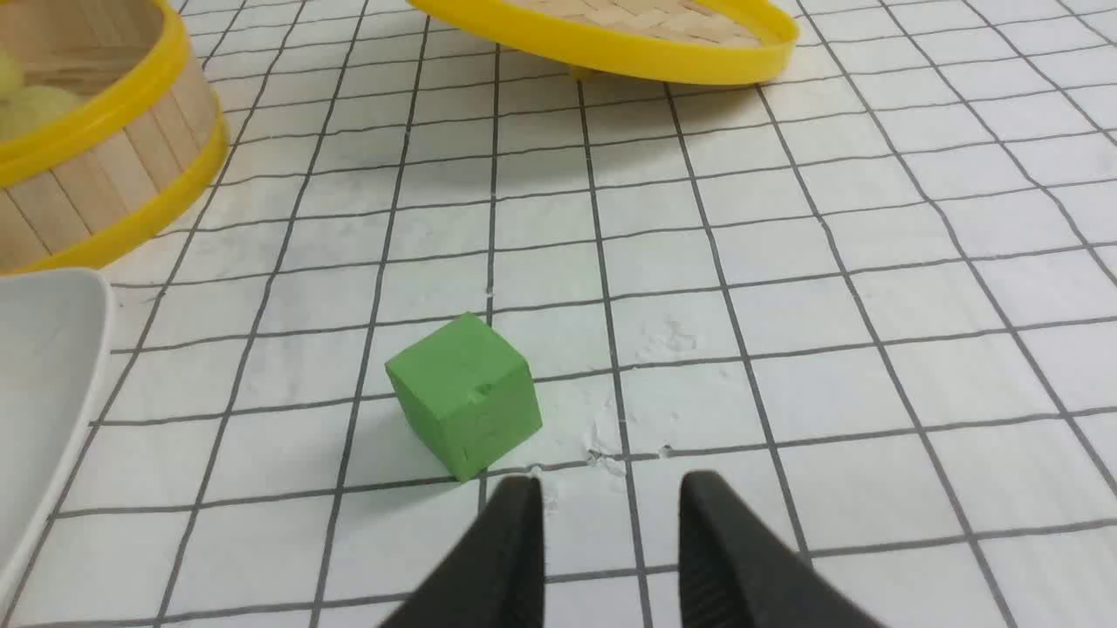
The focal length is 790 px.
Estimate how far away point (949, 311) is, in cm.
28.4
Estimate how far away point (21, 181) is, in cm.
32.2
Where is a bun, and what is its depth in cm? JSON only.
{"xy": [34, 105], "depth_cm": 37.3}
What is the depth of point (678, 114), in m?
0.406
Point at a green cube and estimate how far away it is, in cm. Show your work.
Pixel: (464, 395)
Edge pixels: (426, 336), (510, 450)
Apparent size = sqrt((510 - 426)^2 + (450 - 336)^2) = 142 px
True size: about 4.5 cm
Depth = focal length * true size / apparent size = 790 * 4.5 / 142 = 25.0 cm
